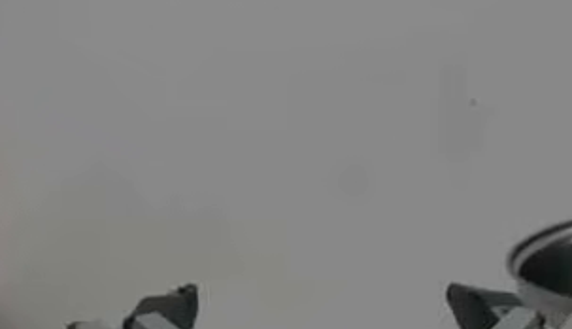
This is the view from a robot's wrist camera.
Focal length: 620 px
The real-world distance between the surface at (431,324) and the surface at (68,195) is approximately 43.0 centimeters.
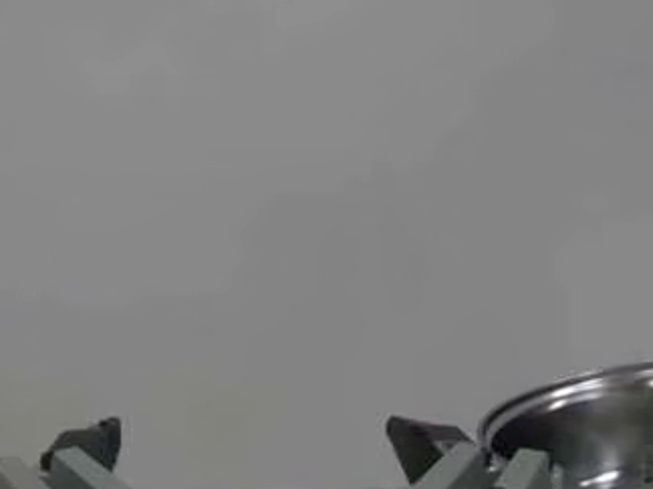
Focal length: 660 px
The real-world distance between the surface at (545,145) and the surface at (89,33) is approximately 45.7 centimeters.
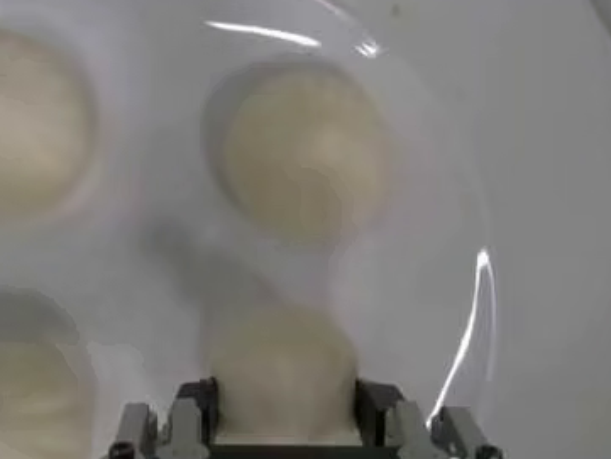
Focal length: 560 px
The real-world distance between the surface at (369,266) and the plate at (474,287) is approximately 6.2 centimeters.
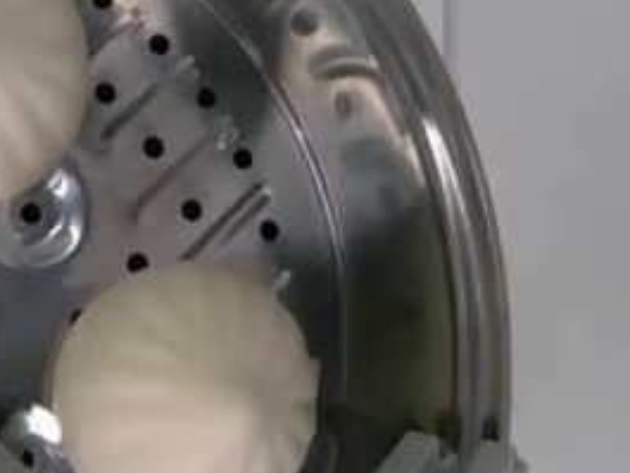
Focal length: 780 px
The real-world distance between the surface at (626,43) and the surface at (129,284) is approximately 41.2 centimeters.
